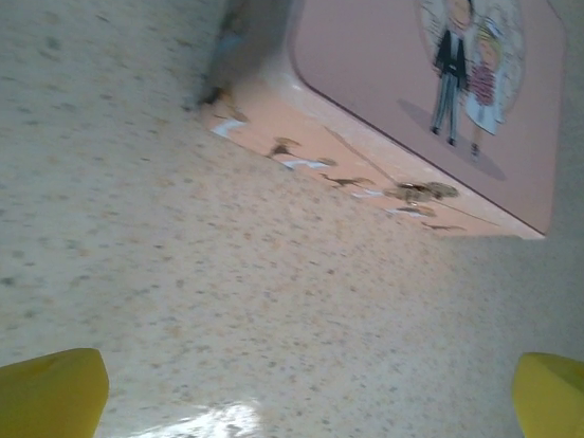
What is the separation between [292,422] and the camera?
0.251 meters

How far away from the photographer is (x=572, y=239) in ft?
1.723

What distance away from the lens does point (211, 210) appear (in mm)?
226

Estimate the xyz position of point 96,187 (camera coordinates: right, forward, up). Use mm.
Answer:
(-90, 192, 14)

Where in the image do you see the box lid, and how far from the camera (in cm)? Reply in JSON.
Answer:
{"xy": [387, 84], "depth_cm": 18.7}

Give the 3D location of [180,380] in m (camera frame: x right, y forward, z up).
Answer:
(-0.057, 0.211, -0.083)

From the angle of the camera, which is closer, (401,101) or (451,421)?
(401,101)

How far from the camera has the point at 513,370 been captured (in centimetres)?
41.7

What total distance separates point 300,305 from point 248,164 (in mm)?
93

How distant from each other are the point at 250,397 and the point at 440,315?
0.188m

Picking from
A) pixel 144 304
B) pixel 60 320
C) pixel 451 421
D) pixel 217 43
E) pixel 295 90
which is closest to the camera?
pixel 295 90

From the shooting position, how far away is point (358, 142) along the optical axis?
19.4 centimetres

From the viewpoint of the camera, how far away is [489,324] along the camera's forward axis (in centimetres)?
39.2

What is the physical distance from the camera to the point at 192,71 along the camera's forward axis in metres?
0.222

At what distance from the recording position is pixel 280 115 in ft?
0.603

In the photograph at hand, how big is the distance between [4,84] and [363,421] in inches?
11.25

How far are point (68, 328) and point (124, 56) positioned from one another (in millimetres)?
130

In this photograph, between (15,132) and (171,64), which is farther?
(171,64)
